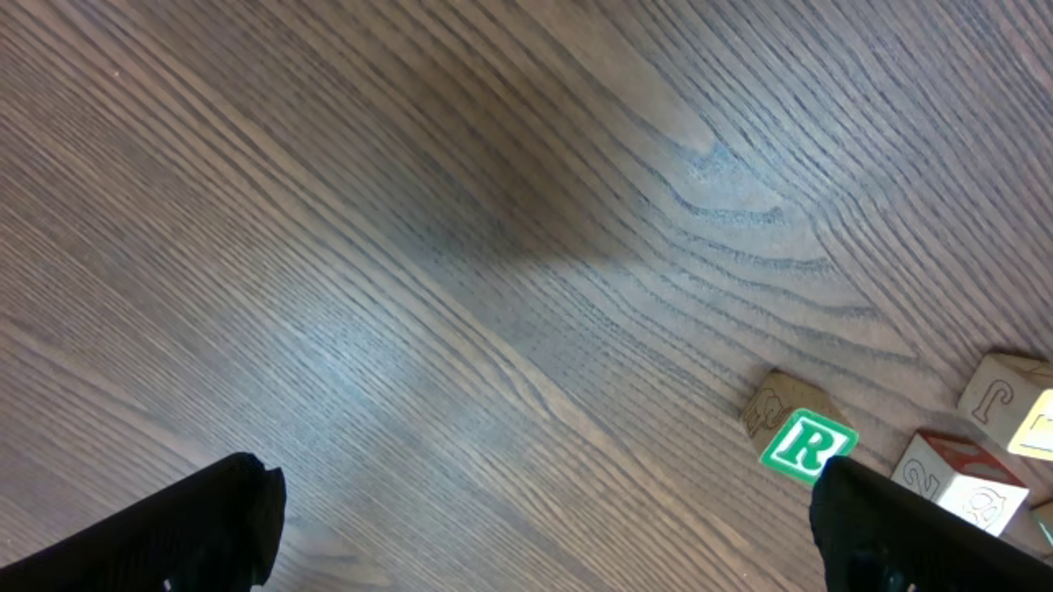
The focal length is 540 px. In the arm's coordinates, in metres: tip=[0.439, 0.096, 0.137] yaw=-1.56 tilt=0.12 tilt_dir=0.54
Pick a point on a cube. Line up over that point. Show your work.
Cube: at (798, 428)
Spot straight below the gripper: (548, 260)
Error right in the picture ≈ 0.103 m
Error up in the picture ≈ -0.058 m
Picture right, in the arm's axes = (cos(yaw), sin(yaw)) = (cos(-1.56), sin(-1.56)) = (0.011, -1.000)
Picture up, in the arm's axes = (-sin(yaw), cos(yaw)) = (1.000, 0.011)
Move = error right * picture right + error up * picture up = 0.103 * (0.011, -1.000) + (-0.058) * (1.000, 0.011) = (-0.057, -0.104) m
Goal = tip + move = (0.439, 0.096) + (-0.057, -0.104) = (0.382, -0.008) m
Length of the move = sqrt((-0.057)^2 + (-0.104)^2) = 0.119 m
Lined up before the move (within 0.02 m)? 0.119 >= 0.02, so no
